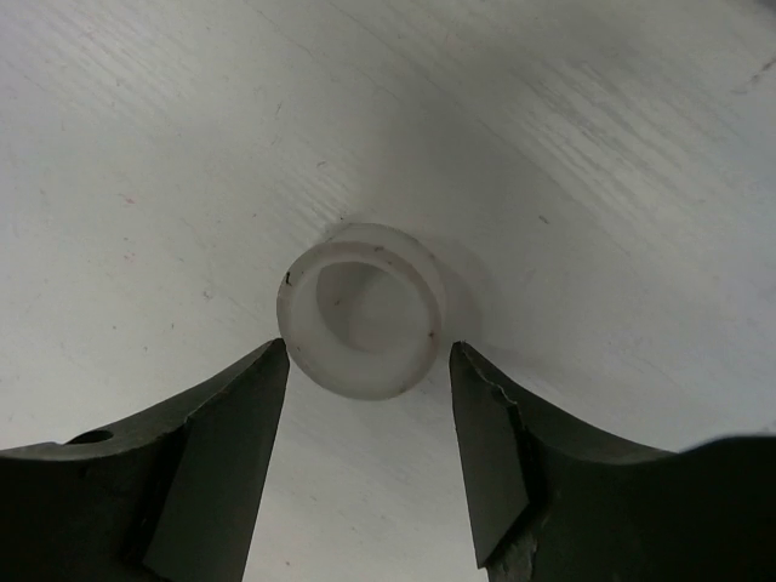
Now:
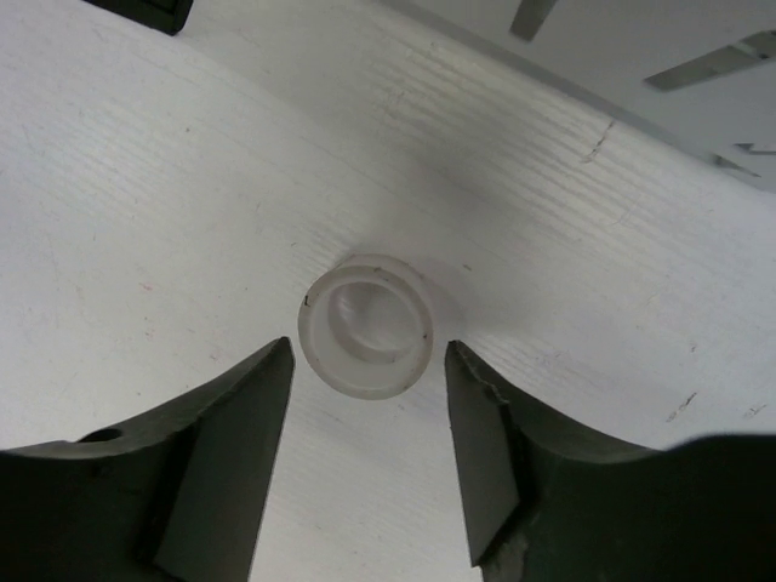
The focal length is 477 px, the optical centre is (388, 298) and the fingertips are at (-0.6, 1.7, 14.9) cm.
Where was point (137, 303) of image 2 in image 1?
[115, 218]
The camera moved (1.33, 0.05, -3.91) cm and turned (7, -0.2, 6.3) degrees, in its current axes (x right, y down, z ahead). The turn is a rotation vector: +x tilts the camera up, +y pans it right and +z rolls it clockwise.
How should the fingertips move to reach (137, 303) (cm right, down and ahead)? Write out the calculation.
In image 1: (115, 218)
Lens distortion: small
Corrected for the turn = (115, 218) rotated by (-7, 0.2, -6.3) degrees = (116, 307)
Disparity in x = 116 − 137 = -21 px
Pixels from centre = 116 − 388 = -272 px
Depth = (focal length × move right − pixels from centre × move ahead) ÷ disparity = (477 × 1.33 − (-272) × (-3.91)) ÷ (-21) = (634.41 − 1063.52) ÷ (-21) = -429.11 ÷ (-21) = 20.4 cm
Right of the camera = (x − centre x) × depth ÷ focal length = (137 − 388) × 20.4 ÷ 477 = -10.7 cm
Down from the camera = (y − centre y) × depth ÷ focal length = (303 − 298) × 20.4 ÷ 477 = 0.2 cm
Offset = (right, down, depth) − fingertips = (-10.7, 0.2, 20.4) − (-0.6, 1.7, 14.9) = (-10.1, -1.5, 5.5) cm
If I closed now, would that point be between the fingertips? no
